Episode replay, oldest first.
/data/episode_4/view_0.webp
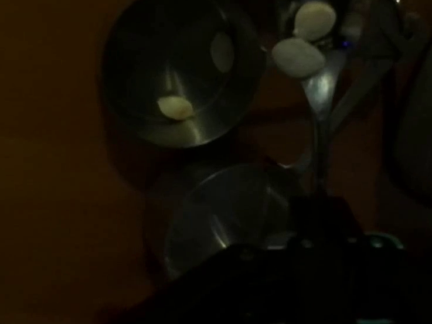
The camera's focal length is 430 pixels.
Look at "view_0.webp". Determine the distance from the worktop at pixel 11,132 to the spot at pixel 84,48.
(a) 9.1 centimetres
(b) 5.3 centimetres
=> b
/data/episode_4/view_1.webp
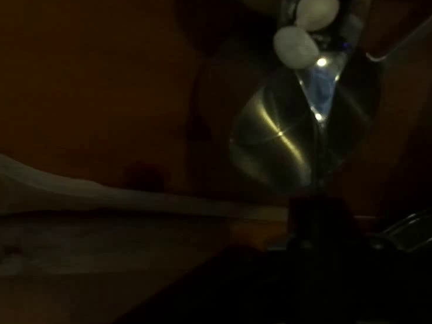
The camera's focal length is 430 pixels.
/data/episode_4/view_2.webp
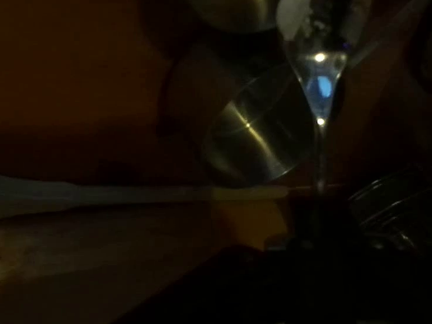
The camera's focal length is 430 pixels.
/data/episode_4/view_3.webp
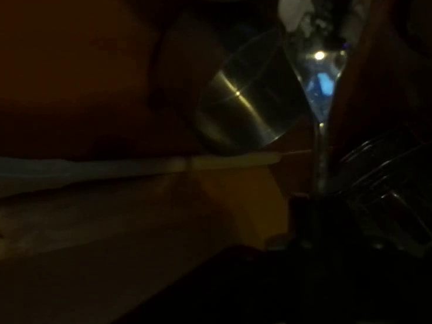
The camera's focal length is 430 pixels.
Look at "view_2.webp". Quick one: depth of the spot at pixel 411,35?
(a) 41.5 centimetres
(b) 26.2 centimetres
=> b
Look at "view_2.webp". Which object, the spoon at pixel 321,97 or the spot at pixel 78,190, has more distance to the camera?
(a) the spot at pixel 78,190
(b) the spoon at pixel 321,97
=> a
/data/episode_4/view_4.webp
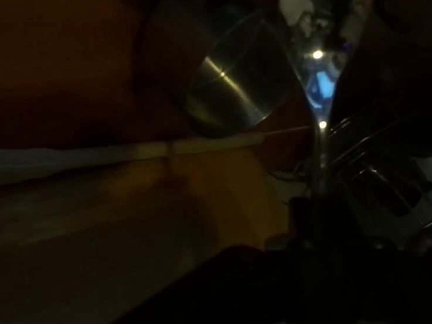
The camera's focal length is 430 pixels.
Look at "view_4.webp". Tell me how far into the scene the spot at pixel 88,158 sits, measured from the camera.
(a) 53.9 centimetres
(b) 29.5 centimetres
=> b
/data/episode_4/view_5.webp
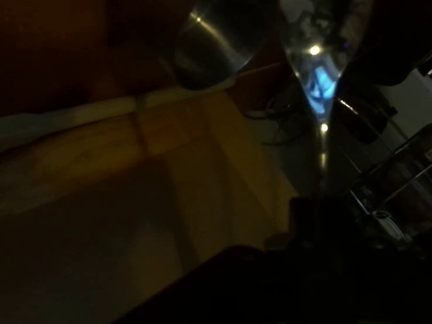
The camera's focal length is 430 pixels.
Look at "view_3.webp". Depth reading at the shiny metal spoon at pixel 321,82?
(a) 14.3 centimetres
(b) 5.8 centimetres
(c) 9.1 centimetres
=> a
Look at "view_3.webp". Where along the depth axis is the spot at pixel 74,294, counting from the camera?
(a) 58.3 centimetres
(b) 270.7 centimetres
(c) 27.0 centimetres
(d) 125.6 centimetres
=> c
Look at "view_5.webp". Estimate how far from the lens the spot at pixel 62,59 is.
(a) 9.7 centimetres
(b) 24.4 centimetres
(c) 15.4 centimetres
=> b
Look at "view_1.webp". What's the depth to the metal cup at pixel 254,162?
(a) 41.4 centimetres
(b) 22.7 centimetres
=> b
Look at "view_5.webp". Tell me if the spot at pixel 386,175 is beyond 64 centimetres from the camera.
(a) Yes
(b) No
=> b
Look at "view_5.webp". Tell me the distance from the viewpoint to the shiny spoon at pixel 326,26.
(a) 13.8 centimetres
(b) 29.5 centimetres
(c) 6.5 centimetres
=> a
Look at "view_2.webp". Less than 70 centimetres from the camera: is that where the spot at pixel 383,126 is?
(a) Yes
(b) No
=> a
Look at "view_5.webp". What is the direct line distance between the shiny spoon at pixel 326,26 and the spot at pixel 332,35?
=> 0.3 centimetres
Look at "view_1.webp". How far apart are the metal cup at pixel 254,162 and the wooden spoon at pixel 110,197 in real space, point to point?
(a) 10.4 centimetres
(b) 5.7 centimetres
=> a
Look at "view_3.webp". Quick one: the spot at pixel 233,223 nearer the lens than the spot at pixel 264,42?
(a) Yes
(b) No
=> b
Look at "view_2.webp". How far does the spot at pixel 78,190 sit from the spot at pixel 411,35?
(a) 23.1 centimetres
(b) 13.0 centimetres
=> a
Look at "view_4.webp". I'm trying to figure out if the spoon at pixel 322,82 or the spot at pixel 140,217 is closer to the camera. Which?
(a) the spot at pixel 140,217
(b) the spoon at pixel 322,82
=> b
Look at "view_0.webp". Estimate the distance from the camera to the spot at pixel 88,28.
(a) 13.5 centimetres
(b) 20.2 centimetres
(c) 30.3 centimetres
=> b
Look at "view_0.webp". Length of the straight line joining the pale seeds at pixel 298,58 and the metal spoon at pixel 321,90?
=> 1.4 centimetres
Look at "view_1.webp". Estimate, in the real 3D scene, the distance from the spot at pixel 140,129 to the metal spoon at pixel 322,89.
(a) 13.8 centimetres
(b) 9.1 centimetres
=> a
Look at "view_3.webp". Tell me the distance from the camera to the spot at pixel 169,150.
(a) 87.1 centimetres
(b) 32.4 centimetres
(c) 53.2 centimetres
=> b
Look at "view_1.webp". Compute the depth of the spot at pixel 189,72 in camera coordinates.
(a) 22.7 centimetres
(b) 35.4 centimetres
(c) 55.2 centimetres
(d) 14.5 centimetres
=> a
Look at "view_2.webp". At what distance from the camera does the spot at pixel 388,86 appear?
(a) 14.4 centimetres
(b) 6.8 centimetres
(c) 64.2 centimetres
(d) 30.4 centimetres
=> d
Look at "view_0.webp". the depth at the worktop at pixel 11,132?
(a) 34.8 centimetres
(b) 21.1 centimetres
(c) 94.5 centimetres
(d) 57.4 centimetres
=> b
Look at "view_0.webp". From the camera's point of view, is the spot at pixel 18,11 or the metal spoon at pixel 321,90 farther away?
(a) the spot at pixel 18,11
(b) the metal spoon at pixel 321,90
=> a
